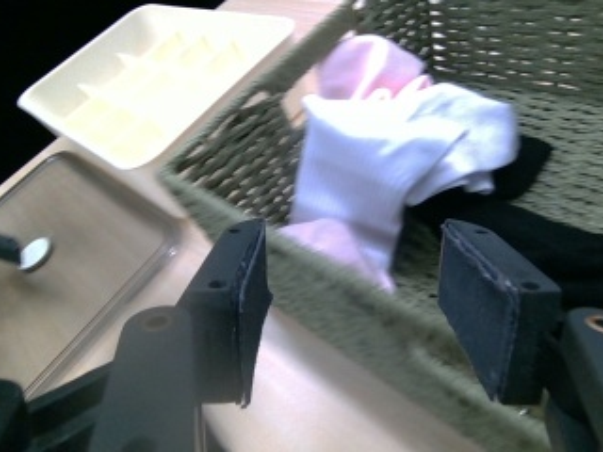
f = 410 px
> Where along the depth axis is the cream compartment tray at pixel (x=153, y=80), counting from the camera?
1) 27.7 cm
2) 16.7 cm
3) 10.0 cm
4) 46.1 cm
4
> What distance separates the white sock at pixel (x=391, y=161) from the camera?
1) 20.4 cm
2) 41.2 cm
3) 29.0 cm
1
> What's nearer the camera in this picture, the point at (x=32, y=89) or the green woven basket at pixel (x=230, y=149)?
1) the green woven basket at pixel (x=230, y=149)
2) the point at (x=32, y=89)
1
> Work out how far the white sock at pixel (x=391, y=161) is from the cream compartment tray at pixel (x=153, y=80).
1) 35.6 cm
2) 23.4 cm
1
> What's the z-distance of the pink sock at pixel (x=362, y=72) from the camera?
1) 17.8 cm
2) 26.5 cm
2
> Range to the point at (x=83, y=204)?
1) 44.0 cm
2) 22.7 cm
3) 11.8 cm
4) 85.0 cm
1
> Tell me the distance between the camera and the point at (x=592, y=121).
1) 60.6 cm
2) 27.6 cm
2
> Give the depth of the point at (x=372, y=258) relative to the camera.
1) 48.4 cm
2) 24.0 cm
2
